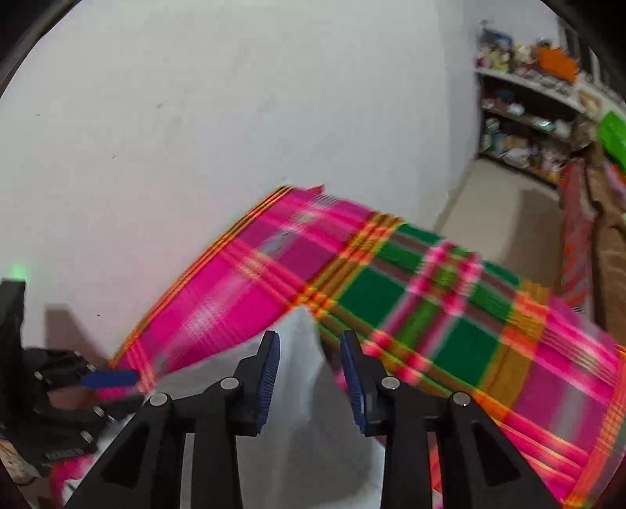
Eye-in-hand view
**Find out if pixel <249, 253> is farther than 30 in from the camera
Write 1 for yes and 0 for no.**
0

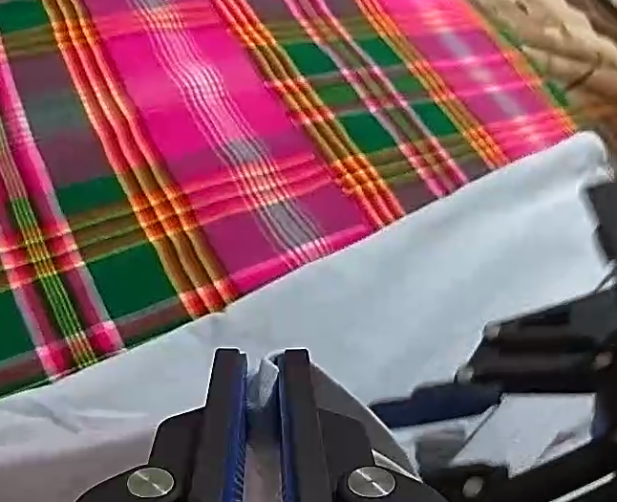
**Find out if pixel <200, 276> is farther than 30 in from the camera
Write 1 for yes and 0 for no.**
0

